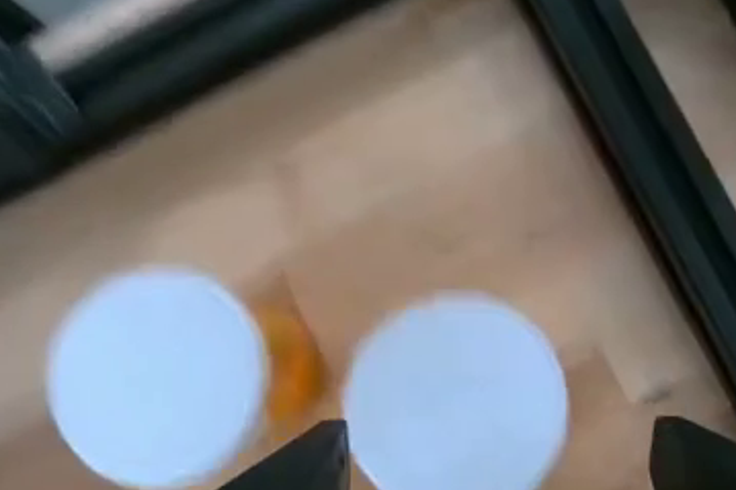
In reality, the white cap located at (158, 351) is 4.5 cm wide.
Along the camera's viewing axis, the white cap located at (158, 351) is 13.6 cm out.
